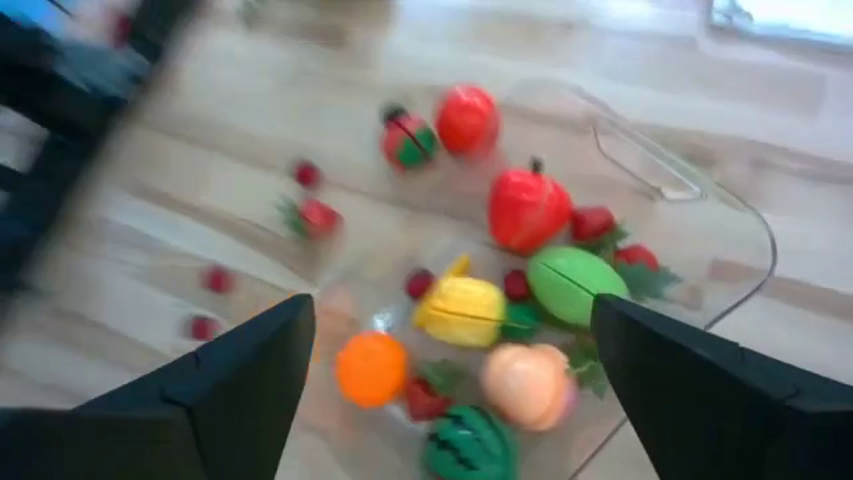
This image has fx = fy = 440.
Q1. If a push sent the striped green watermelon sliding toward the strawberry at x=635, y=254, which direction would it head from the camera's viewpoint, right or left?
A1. right

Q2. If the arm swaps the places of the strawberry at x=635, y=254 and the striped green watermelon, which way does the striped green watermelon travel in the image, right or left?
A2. right

